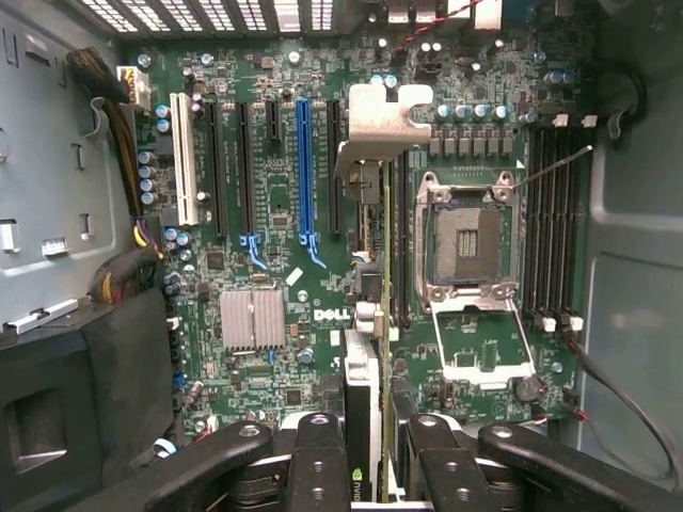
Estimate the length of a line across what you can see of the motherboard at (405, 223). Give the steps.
Physical size ≈ 30.6 cm
Edge pixels: (163, 242), (585, 210)
Size in the image = sqrt((585 - 163)^2 + (242 - 210)^2) = 423 px
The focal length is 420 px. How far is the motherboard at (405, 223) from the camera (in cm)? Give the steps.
Distance = focal length * physical size / size in the image = 420 * 30.6 / 423 = 30.4 cm
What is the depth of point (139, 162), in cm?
28.6
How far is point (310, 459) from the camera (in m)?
0.088
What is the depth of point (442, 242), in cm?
30.5
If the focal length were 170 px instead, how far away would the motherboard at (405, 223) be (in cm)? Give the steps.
Distance = focal length * physical size / size in the image = 170 * 30.6 / 423 = 12.3 cm
